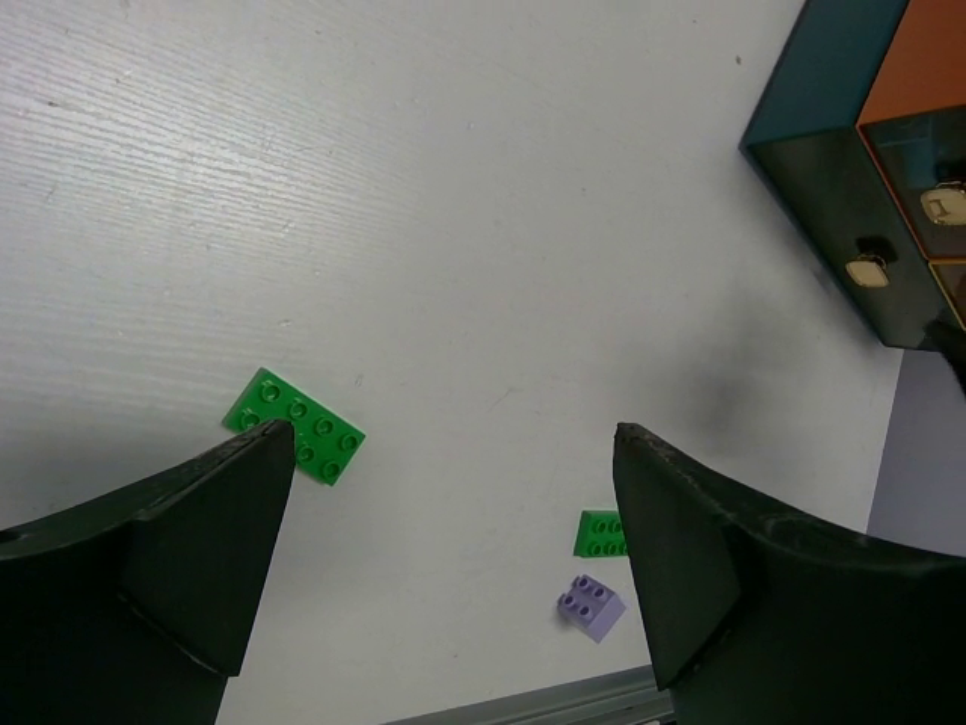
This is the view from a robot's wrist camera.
Query: Suppose a caption reads 'the green plate brick at (326, 441) appears on the right side of the lavender brick at (592, 604)'. Is the caption correct?
Result: no
Query: The green plate brick at (326, 441) sits toward which compass direction, east or west, if this photo was taken with the camera level and looking north?
Result: west
